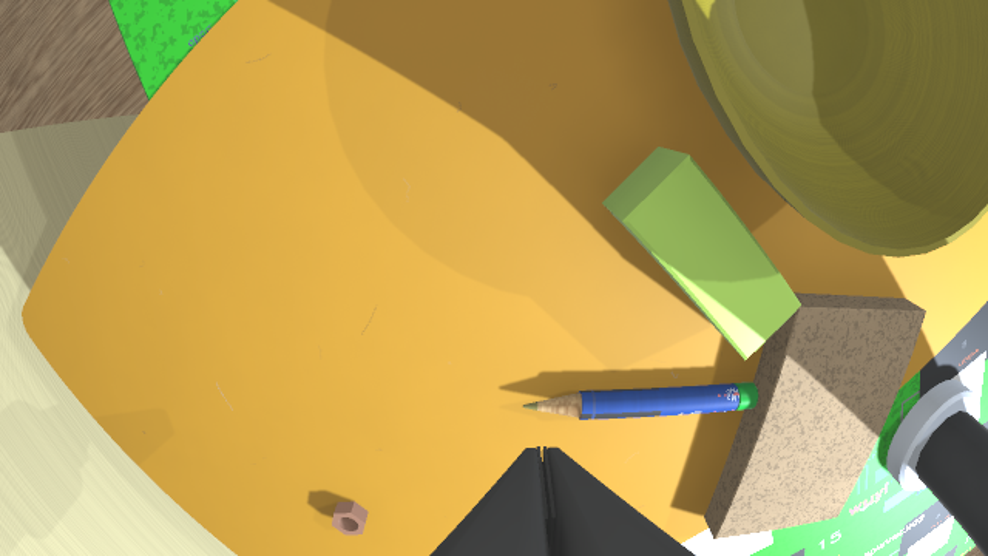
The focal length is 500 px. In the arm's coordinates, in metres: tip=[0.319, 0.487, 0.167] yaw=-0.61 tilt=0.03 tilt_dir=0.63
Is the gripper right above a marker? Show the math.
Marker: at (652, 402)
Spot straight below the gripper: (515, 289)
Offset right in the picture ≈ 0.066 m
Offset up in the picture ≈ -0.055 m
Picture right, in the arm's axes = (cos(yaw), sin(yaw)) = (cos(-0.61), sin(-0.61)) = (0.820, -0.573)
Picture up, in the arm's axes = (-sin(yaw), cos(yaw)) = (0.573, 0.820)
Move = offset right × picture right + offset up × picture up = 0.066 × (0.820, -0.573) + (-0.055) × (0.573, 0.820) = (0.023, -0.083) m
Target = tip + move = (0.319, 0.487) + (0.023, -0.083) = (0.342, 0.404) m
Distance to move = √(0.023² + (-0.083)²) = 0.086 m
Lined up (within 0.02 m)? 0.086 ≥ 0.02, so no
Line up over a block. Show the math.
Block: at (704, 247)
Spot straight below the gripper: (515, 289)
Offset right in the picture ≈ 0.071 m
Offset up in the picture ≈ 0.030 m
Picture right, in the arm's axes = (cos(yaw), sin(yaw)) = (cos(-0.61), sin(-0.61)) = (0.820, -0.573)
Picture up, in the arm's axes = (-sin(yaw), cos(yaw)) = (0.573, 0.820)
Move = offset right × picture right + offset up × picture up = 0.071 × (0.820, -0.573) + 0.030 × (0.573, 0.820) = (0.075, -0.016) m
Target = tip + move = (0.319, 0.487) + (0.075, -0.016) = (0.394, 0.471) m
Distance to move = √(0.075² + (-0.016)²) = 0.077 m
Lined up to begin with (within 0.02 m)? 0.077 ≥ 0.02, so no
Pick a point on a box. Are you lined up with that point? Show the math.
Box: at (814, 413)
Spot straight below the gripper: (515, 289)
Offset right in the picture ≈ 0.163 m
Offset up in the picture ≈ -0.066 m
Picture right, in the arm's axes = (cos(yaw), sin(yaw)) = (cos(-0.61), sin(-0.61)) = (0.820, -0.573)
Picture up, in the arm's axes = (-sin(yaw), cos(yaw)) = (0.573, 0.820)
Move = offset right × picture right + offset up × picture up = 0.163 × (0.820, -0.573) + (-0.066) × (0.573, 0.820) = (0.096, -0.148) m
Target = tip + move = (0.319, 0.487) + (0.096, -0.148) = (0.415, 0.339) m
Distance to move = √(0.096² + (-0.148)²) = 0.176 m
Lined up (within 0.02 m)? 0.176 ≥ 0.02, so no
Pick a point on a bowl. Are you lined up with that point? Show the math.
Bowl: at (854, 110)
Spot straight below the gripper: (515, 289)
Offset right in the picture ≈ 0.163 m
Offset up in the picture ≈ 0.091 m
Picture right, in the arm's axes = (cos(yaw), sin(yaw)) = (cos(-0.61), sin(-0.61)) = (0.820, -0.573)
Picture up, in the arm's axes = (-sin(yaw), cos(yaw)) = (0.573, 0.820)
Move = offset right × picture right + offset up × picture up = 0.163 × (0.820, -0.573) + 0.091 × (0.573, 0.820) = (0.186, -0.019) m
Target = tip + move = (0.319, 0.487) + (0.186, -0.019) = (0.505, 0.468) m
Distance to move = √(0.186² + (-0.019)²) = 0.187 m
Lined up (within 0.02 m)? 0.187 ≥ 0.02, so no
